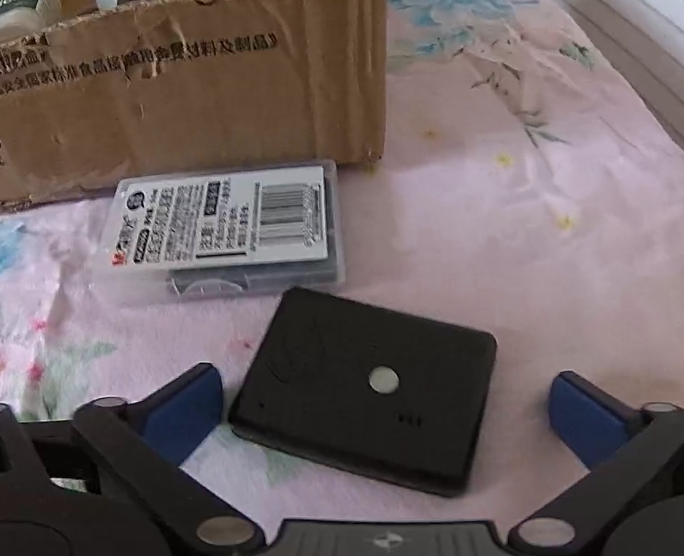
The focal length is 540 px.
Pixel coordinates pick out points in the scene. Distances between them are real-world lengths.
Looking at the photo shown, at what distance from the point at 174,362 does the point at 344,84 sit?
10.7 cm

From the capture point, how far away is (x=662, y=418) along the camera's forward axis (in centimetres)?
8.1

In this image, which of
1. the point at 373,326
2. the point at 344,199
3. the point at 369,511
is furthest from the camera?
the point at 344,199

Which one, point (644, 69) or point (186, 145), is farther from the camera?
point (644, 69)

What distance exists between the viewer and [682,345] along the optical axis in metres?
0.15

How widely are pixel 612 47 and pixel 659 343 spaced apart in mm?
359

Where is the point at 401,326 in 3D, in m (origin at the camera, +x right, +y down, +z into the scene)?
(0.017, 0.014, 0.158)

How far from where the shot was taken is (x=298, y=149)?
0.20m

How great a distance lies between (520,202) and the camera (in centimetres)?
19.5

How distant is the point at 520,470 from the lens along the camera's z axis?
0.14 metres

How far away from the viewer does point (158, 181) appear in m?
0.20

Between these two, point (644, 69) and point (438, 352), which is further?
point (644, 69)

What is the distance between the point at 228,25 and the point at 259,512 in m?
0.14

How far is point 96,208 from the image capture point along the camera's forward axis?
206 millimetres

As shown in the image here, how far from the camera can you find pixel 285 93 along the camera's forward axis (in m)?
0.18

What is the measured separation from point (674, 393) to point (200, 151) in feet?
0.60

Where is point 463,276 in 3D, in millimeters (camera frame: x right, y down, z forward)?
(40, 0, 176)
